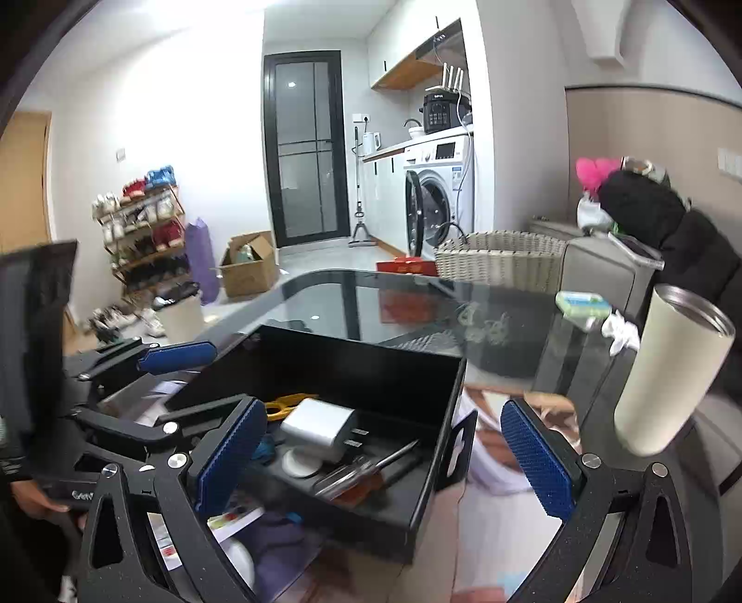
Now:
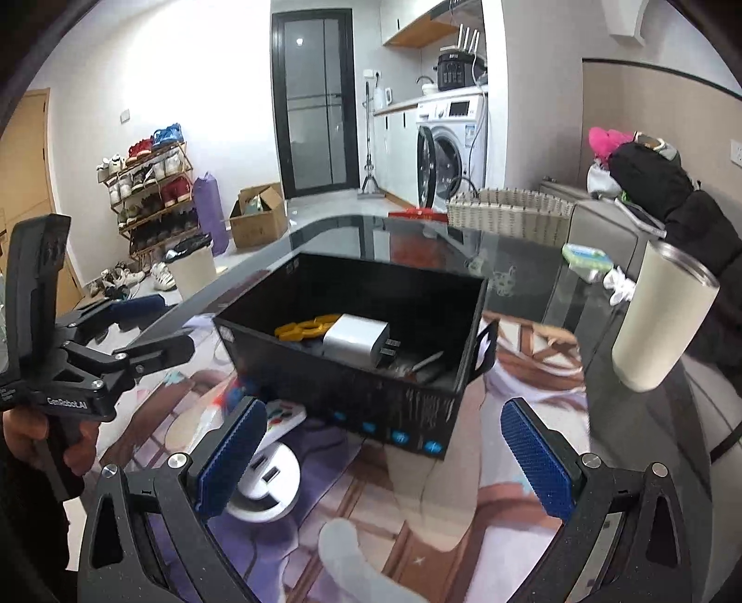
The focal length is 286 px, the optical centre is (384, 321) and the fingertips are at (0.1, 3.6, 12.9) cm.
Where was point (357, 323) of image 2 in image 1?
[319, 410]
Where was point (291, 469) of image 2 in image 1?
[247, 568]
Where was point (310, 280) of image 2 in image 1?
[273, 357]
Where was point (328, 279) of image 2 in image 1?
[292, 356]
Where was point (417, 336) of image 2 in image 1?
[388, 420]
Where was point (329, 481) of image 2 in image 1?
[288, 580]
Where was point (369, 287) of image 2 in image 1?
[336, 366]
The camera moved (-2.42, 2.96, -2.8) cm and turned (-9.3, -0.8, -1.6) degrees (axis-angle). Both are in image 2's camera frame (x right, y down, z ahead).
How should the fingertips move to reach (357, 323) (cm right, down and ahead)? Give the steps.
Same point in image 1: (319, 410)
Lens distortion: too large to triangulate
Estimated depth: about 23.9 cm
Right of the camera = (x - centre x) * depth / focal length = (357 - 384) * 23.9 / 286 = -2.3 cm
Down from the camera = (y - centre y) * depth / focal length = (323 - 321) * 23.9 / 286 = 0.2 cm
Offset = (right, down, depth) - fingertips = (-2.3, 0.2, 23.9) - (0.1, 3.6, 12.9) = (-2.4, -3.4, 11.0) cm
Would the fingertips close on that exact spot? no
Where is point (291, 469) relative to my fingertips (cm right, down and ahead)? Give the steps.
Same point in image 1: (247, 568)
Lens distortion: too large to triangulate
Estimated depth: about 14.7 cm
Right of the camera: about -5.5 cm
Down from the camera: about 8.8 cm
Offset = (right, down, depth) - fingertips = (-5.5, 8.8, 14.7) - (0.1, 3.6, 12.9) = (-5.6, 5.2, 1.8) cm
Would the fingertips close on that exact spot? no
